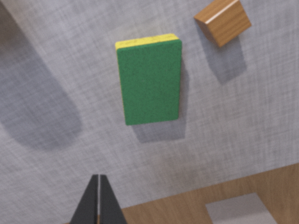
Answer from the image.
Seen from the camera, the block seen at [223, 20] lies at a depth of 174 mm.
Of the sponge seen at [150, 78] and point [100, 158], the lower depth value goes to the sponge seen at [150, 78].
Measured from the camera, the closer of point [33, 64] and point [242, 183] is point [33, 64].
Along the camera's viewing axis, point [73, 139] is 252 mm out.
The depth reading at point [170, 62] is 188 mm.
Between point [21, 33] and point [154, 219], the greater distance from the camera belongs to point [154, 219].
